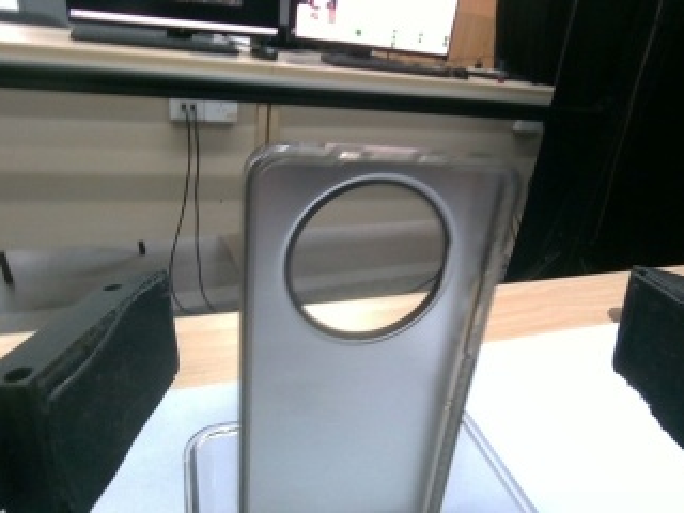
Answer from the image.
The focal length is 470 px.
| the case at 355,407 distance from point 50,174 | 123.2 cm. |
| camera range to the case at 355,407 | 15.6 cm. |
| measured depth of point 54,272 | 165.4 cm. |
